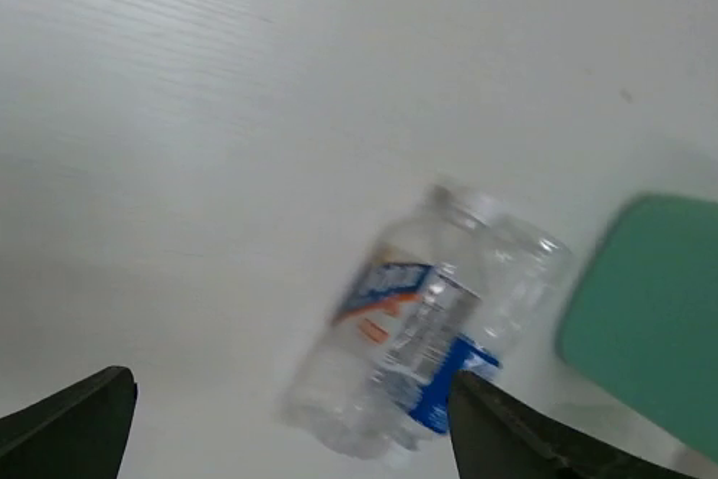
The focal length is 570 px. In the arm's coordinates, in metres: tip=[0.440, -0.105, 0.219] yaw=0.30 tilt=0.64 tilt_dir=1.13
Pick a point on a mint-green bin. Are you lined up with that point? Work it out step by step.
Mint-green bin: at (672, 318)
Where the gripper would land if lowered straight down: (135, 210)
Gap right in the image: about 0.380 m
Gap up in the image: about -0.106 m
Image right, in the arm's axes = (cos(yaw), sin(yaw)) = (cos(0.30), sin(0.30)) = (0.955, 0.296)
Image up, in the arm's axes = (-sin(yaw), cos(yaw)) = (-0.296, 0.955)
Move = gap right * image right + gap up * image up = 0.380 * (0.955, 0.296) + (-0.106) * (-0.296, 0.955) = (0.394, 0.011) m
New position = tip + move = (0.440, -0.105) + (0.394, 0.011) = (0.834, -0.094) m
Distance to move = sqrt(0.394^2 + 0.011^2) = 0.394 m
Lined up (within 0.02 m)? 0.394 >= 0.02, so no
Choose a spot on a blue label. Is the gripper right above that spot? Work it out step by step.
Blue label: at (464, 355)
Where the gripper would land if lowered straight down: (135, 210)
Gap right in the image: about 0.206 m
Gap up in the image: about -0.116 m
Image right, in the arm's axes = (cos(yaw), sin(yaw)) = (cos(0.30), sin(0.30)) = (0.955, 0.296)
Image up, in the arm's axes = (-sin(yaw), cos(yaw)) = (-0.296, 0.955)
Move = gap right * image right + gap up * image up = 0.206 * (0.955, 0.296) + (-0.116) * (-0.296, 0.955) = (0.231, -0.050) m
New position = tip + move = (0.440, -0.105) + (0.231, -0.050) = (0.671, -0.155) m
Distance to move = sqrt(0.231^2 + (-0.050)^2) = 0.236 m
Lined up (within 0.02 m)? 0.236 >= 0.02, so no
